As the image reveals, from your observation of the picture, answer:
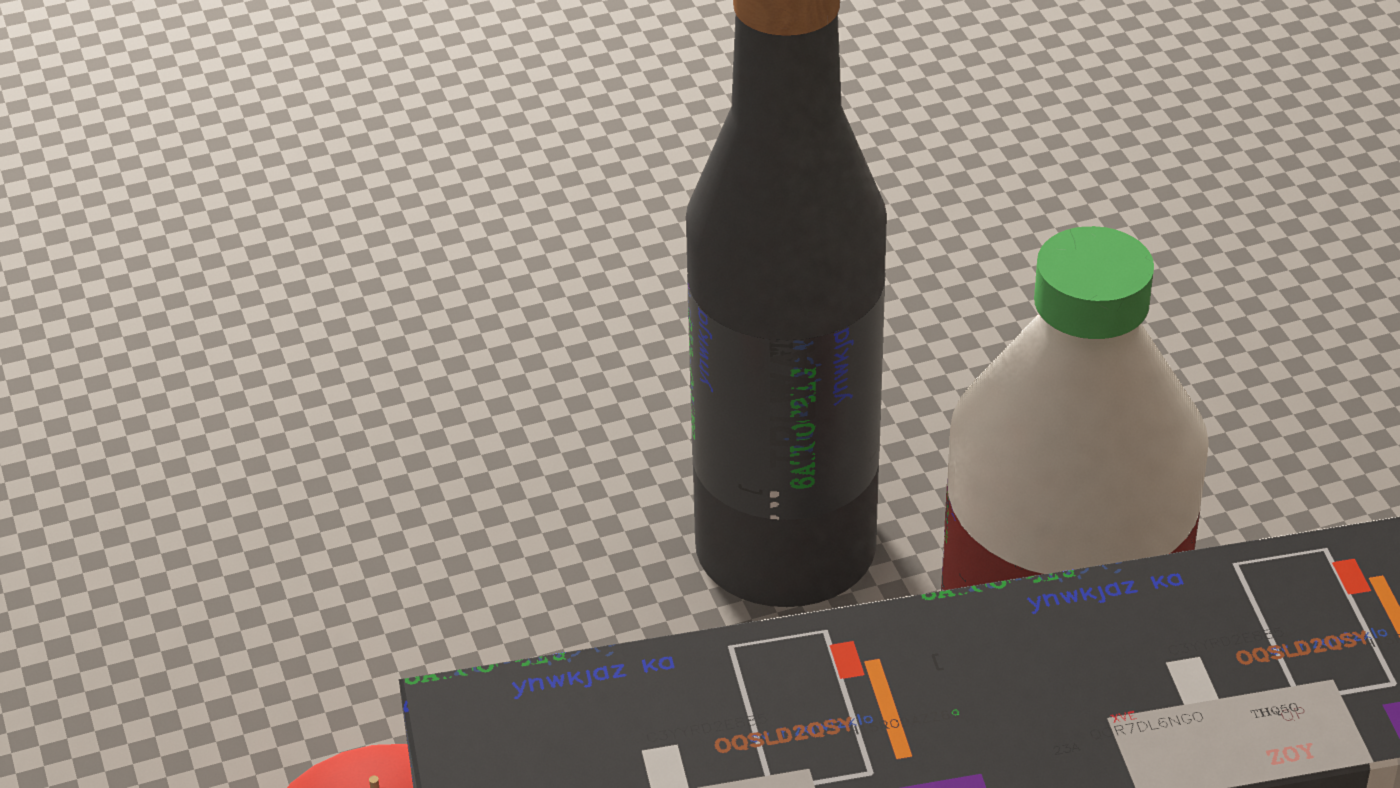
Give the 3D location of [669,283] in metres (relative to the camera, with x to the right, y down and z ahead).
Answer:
(-0.011, -0.040, 1.047)

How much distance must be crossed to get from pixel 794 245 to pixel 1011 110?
313 mm

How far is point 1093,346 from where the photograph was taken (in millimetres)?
742

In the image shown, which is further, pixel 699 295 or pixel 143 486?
pixel 143 486

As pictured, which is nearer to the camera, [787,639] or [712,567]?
[787,639]

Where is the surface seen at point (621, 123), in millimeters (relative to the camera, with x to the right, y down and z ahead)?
(-31, -105, 1119)

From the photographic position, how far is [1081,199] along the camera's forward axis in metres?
1.079

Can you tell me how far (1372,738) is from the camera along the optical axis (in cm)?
47.7

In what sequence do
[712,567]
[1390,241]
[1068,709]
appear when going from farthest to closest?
[1390,241]
[712,567]
[1068,709]

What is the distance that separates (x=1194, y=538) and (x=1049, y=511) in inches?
2.20

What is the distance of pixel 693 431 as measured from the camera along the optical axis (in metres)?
0.907

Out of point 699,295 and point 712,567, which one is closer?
point 699,295

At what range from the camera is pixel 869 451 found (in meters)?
0.900

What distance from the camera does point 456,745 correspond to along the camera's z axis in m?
0.480

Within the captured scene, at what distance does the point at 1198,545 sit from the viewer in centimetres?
94.4

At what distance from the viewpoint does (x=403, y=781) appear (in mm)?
781

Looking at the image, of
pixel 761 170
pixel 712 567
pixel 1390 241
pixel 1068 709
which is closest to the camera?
pixel 1068 709

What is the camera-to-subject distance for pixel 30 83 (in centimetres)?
114.5

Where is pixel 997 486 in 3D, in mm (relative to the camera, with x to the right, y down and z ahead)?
(79, 25, 762)

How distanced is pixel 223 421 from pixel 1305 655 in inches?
22.60

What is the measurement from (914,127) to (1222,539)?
0.796ft

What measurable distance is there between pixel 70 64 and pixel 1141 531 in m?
0.566

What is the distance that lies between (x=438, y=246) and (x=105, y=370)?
0.432ft
